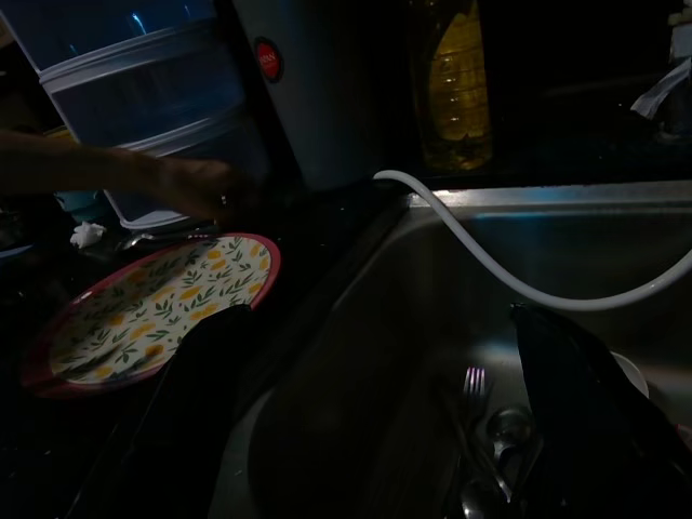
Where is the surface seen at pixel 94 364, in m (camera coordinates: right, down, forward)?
(-0.181, 0.082, 0.317)

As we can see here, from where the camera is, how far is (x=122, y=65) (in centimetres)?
47.0

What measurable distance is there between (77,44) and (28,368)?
15.27 inches

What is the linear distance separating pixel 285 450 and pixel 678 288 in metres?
0.349

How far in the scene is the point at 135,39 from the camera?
46.6 cm

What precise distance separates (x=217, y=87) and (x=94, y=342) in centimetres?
35.8

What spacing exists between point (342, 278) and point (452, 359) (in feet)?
0.617

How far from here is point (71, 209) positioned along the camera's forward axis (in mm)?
705

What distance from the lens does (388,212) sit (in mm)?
468

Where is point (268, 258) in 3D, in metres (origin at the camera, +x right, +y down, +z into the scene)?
(-0.062, 0.006, 0.359)

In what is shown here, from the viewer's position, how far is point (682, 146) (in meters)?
0.374

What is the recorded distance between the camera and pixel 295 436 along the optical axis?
30.4cm

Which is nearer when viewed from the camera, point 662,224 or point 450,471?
point 662,224

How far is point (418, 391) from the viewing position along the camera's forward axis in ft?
1.532

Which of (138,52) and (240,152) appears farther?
(240,152)

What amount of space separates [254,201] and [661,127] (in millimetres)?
403

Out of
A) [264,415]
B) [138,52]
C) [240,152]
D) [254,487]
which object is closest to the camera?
[254,487]

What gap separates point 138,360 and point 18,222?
586 millimetres

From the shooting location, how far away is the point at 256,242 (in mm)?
392

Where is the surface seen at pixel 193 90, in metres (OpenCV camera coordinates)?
(-0.186, -0.199, 0.538)

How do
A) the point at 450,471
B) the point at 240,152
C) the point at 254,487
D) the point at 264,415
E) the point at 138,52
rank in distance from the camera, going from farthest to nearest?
the point at 240,152
the point at 138,52
the point at 450,471
the point at 264,415
the point at 254,487

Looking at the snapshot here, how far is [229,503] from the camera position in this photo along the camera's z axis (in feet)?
0.765

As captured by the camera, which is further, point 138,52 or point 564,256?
point 138,52
